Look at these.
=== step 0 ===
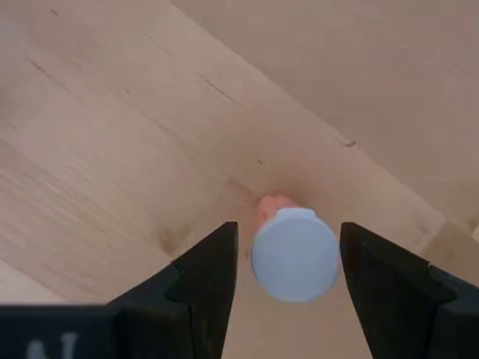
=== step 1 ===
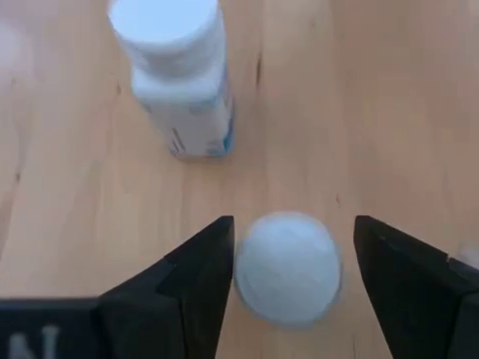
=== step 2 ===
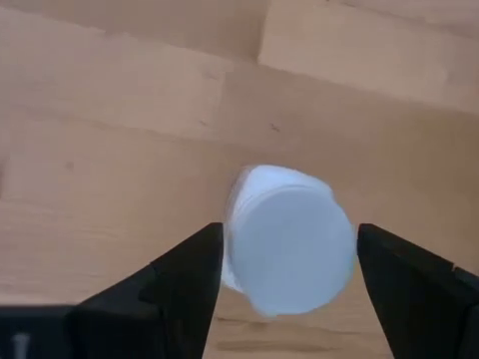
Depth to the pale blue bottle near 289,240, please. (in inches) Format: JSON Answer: {"result_in": 3.8}
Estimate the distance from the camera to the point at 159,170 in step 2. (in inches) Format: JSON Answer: {"result_in": 6.9}
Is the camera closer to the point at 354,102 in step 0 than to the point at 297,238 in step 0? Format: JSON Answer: {"result": false}
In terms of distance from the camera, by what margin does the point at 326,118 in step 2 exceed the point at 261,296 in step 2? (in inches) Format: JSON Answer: {"result_in": 3.3}
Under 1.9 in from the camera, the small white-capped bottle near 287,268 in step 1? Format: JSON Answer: {"result": false}
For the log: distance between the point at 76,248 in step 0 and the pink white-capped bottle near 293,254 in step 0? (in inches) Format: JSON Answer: {"result_in": 4.3}
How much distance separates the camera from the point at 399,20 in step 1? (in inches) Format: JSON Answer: {"result_in": 8.3}
